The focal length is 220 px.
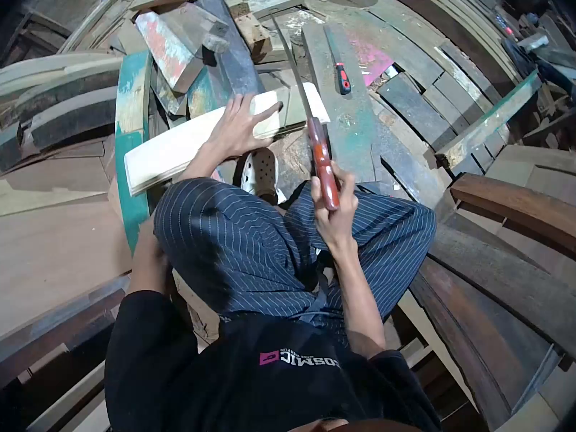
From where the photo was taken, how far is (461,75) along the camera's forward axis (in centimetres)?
54.1

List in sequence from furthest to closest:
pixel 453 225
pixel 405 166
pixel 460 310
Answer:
pixel 405 166 > pixel 453 225 > pixel 460 310

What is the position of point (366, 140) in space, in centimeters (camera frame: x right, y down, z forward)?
(20.6, -20.0, 53.5)

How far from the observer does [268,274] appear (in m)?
0.34

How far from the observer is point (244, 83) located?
0.48m

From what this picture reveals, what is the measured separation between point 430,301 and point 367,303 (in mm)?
233

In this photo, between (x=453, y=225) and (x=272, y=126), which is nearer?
(x=272, y=126)

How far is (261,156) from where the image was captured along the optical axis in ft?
1.85

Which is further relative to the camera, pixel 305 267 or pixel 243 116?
pixel 305 267

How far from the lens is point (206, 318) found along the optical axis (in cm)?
68.3

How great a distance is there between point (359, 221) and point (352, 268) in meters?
0.19

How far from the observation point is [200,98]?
1.517ft

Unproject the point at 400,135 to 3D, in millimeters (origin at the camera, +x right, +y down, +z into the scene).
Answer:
(357, -254, 605)

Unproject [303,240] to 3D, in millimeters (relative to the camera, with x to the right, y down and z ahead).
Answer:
(36, 57, 515)

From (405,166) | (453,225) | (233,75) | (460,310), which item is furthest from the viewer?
(405,166)

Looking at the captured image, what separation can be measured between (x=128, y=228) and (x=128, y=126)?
0.987ft

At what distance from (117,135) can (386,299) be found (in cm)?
84.3

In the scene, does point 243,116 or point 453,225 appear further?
point 453,225

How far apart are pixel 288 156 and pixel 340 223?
1.248 ft

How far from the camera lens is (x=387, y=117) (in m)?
0.61

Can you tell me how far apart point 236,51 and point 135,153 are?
0.40 meters

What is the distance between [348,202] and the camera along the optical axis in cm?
30.8

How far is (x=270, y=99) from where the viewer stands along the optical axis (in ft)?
1.36
